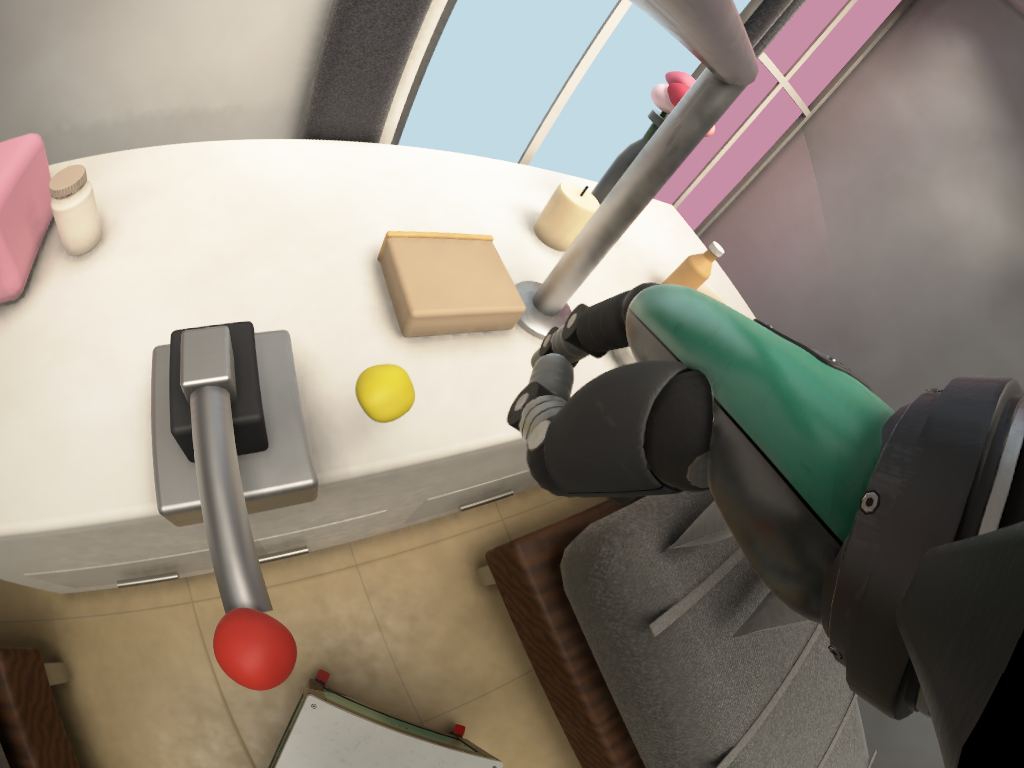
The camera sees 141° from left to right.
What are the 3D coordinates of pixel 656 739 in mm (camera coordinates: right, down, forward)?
(321, 789, 648)

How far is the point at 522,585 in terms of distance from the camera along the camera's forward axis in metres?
0.95

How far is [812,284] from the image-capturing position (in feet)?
4.39

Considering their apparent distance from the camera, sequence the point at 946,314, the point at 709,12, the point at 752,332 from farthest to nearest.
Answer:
the point at 946,314 → the point at 709,12 → the point at 752,332

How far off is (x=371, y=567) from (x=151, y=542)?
2.232 feet

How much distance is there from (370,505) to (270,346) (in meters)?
0.46

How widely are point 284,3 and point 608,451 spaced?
0.94 meters

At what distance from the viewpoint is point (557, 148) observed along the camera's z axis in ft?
3.42

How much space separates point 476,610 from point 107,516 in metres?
1.07

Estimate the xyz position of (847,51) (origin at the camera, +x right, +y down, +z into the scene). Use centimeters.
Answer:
(126.6, -125.4, 83.5)

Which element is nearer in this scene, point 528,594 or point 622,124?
point 528,594

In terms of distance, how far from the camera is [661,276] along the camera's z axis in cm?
97.7

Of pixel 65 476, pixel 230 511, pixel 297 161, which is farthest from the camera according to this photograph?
pixel 297 161

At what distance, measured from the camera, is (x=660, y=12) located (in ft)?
0.47

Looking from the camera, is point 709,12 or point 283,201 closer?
point 709,12

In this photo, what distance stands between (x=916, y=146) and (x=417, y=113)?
1.72 metres

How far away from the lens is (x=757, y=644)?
76.6 cm

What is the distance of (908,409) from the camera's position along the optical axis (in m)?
0.05

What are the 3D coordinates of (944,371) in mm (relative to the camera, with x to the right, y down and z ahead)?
(1551, -45, 916)

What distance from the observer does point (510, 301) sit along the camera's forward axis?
585 mm

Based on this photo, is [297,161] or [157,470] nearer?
[157,470]

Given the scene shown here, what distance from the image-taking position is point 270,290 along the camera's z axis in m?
0.48

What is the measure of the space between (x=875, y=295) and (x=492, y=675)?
1.86 metres
